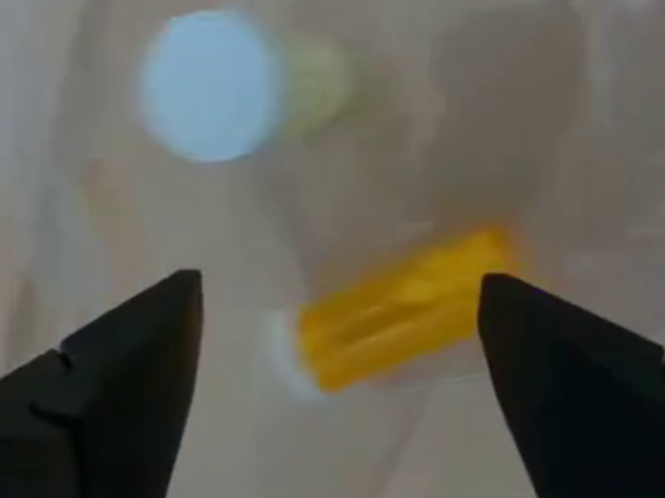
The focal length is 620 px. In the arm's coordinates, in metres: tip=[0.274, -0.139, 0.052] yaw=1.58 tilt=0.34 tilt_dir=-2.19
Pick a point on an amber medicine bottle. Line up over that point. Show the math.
Amber medicine bottle: at (395, 309)
Where the gripper would land: (397, 233)
Offset right in the image ~ 0.002 m
Offset up in the image ~ -0.016 m
Image right, in the arm's axes = (cos(yaw), sin(yaw)) = (cos(1.58), sin(1.58)) = (-0.009, 1.000)
Image up, in the arm's axes = (-sin(yaw), cos(yaw)) = (-1.000, -0.009)
Move = offset right * image right + offset up * image up = 0.002 * (-0.009, 1.000) + (-0.016) * (-1.000, -0.009) = (0.016, 0.002) m
New position = tip + move = (0.274, -0.139) + (0.016, 0.002) = (0.290, -0.137) m
Length of the move = sqrt(0.016**2 + 0.002**2) = 0.016 m
Lined up before the move (within 0.02 m)? 0.016 < 0.02, so yes
